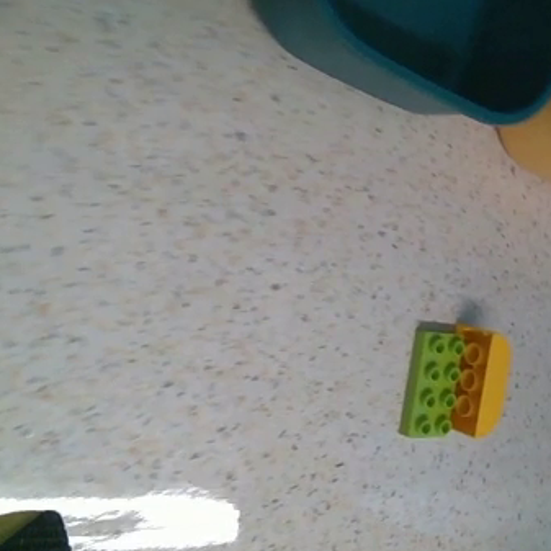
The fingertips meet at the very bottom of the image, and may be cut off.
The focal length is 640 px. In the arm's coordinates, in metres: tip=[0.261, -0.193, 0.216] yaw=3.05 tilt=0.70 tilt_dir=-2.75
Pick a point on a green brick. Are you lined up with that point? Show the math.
Green brick: at (439, 350)
Going straight down, the gripper lands at: (36, 329)
Offset right in the image ≈ 0.214 m
Offset up in the image ≈ -0.035 m
Image right, in the arm's axes = (cos(yaw), sin(yaw)) = (cos(3.05), sin(3.05)) = (-0.996, 0.091)
Image up, in the arm's axes = (-sin(yaw), cos(yaw)) = (-0.091, -0.996)
Move = offset right × image right + offset up × image up = 0.214 × (-0.996, 0.091) + (-0.035) × (-0.091, -0.996) = (-0.210, 0.054) m
Goal = tip + move = (0.261, -0.193) + (-0.210, 0.054) = (0.051, -0.139) m
Distance to move = √((-0.210)² + 0.054²) = 0.217 m
Lined up (within 0.02 m)? 0.217 ≥ 0.02, so no
